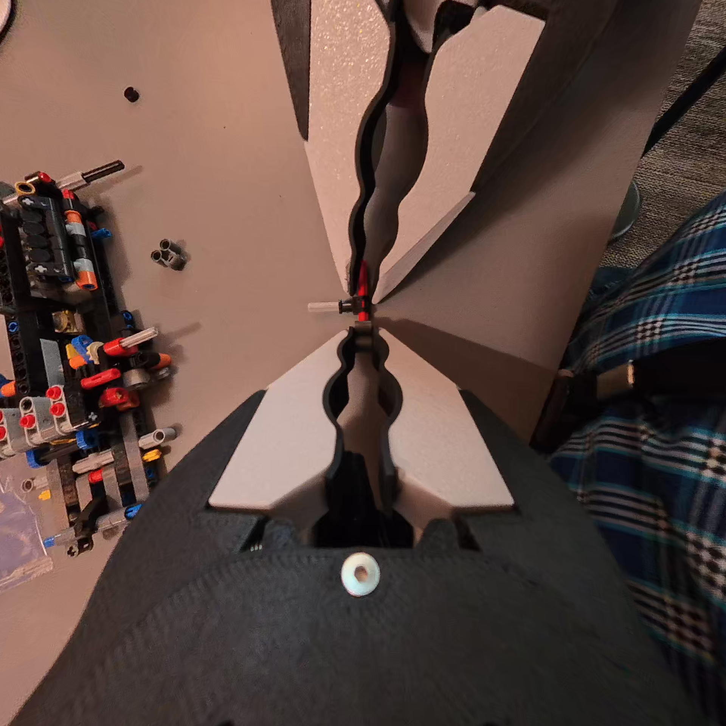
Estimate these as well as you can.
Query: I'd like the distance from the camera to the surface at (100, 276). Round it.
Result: 18 cm
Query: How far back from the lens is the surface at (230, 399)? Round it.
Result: 16 cm
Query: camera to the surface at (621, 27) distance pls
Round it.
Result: 15 cm
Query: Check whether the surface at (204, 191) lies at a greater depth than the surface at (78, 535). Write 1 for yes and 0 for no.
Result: 1
